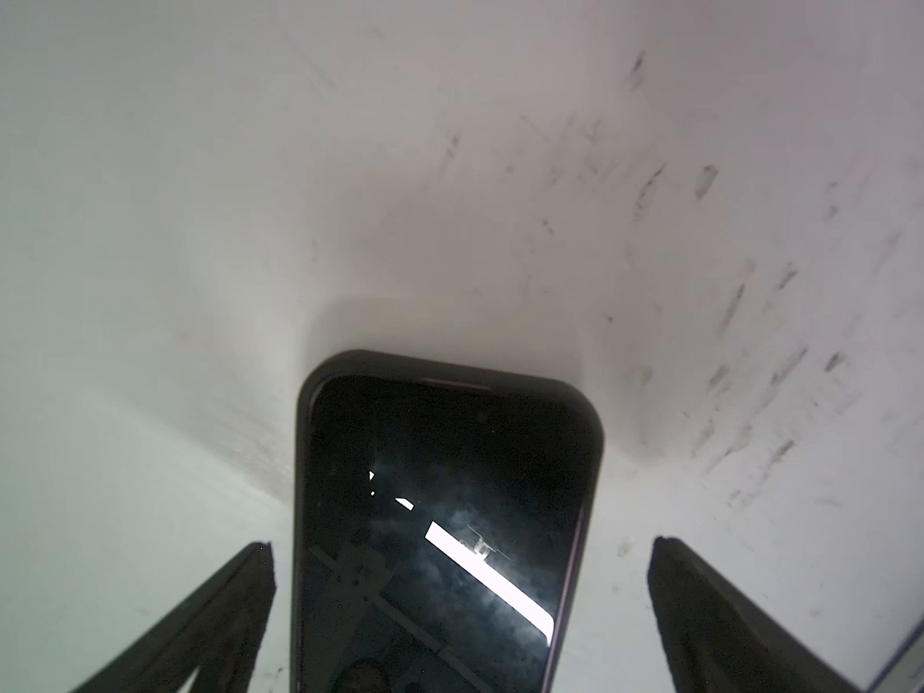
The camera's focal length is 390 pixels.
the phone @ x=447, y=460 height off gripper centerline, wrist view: 17 millimetres up
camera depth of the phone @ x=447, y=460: 100 millimetres
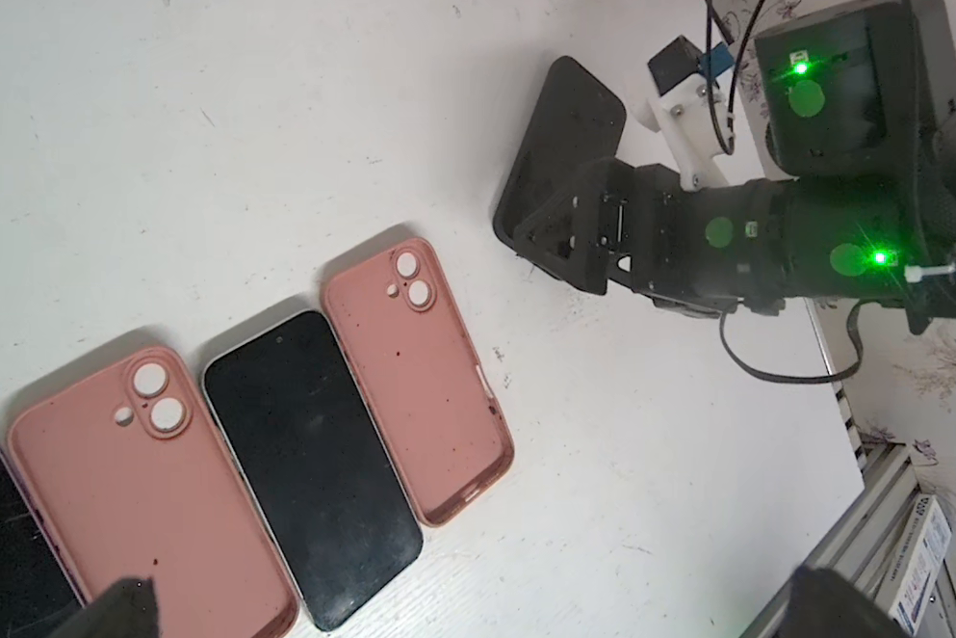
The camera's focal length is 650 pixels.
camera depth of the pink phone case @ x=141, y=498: 302 millimetres
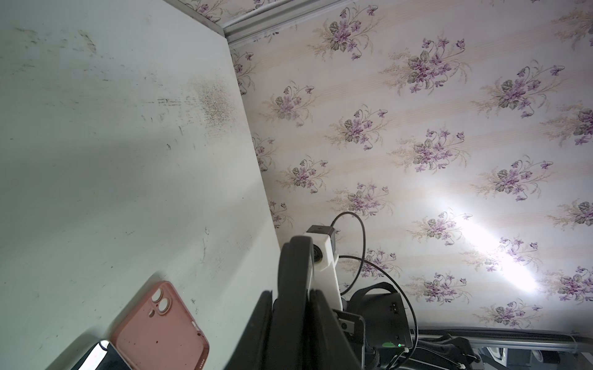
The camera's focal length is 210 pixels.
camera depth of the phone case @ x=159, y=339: 258 millimetres
